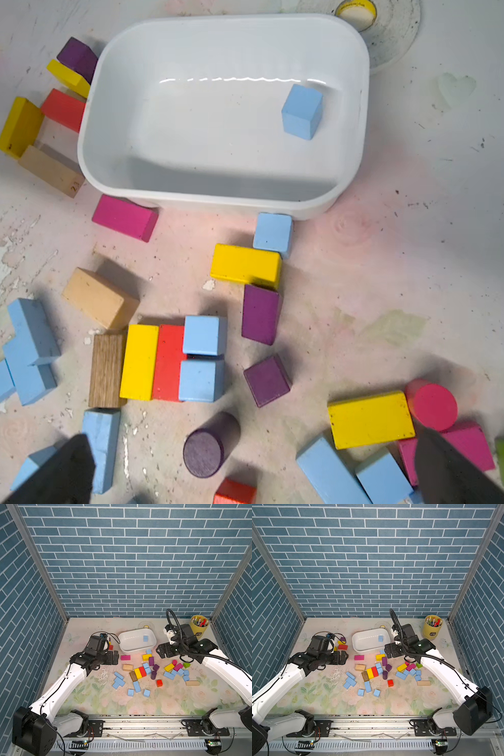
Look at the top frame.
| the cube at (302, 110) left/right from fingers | right 4.9 cm |
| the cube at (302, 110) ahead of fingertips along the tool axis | 26.9 cm |
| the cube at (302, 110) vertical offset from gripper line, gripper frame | up 5.4 cm |
